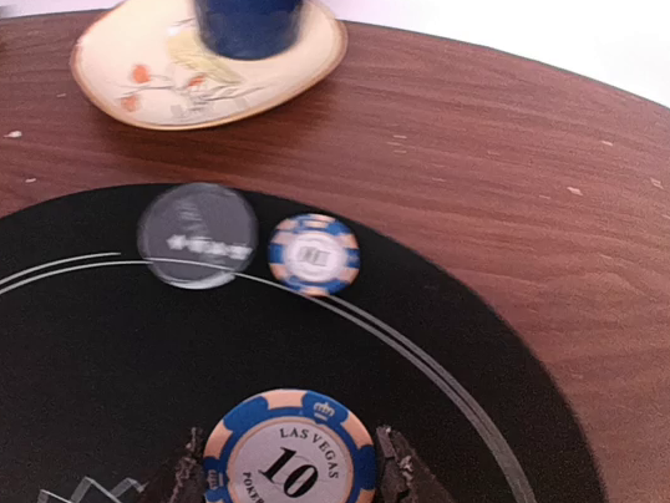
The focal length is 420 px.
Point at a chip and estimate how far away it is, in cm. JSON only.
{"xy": [314, 255], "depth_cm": 20.6}
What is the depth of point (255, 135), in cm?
26.8
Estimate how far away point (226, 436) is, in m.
0.085
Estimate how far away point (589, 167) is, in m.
0.271
